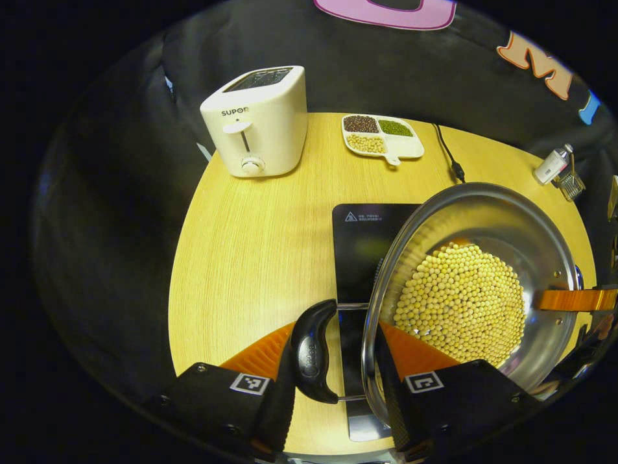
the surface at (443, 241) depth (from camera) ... 17 cm.
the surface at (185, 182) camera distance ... 49 cm.
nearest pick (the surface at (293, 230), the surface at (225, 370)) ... The surface at (225, 370).
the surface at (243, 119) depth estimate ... 21 cm.
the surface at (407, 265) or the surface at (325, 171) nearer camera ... The surface at (407, 265).
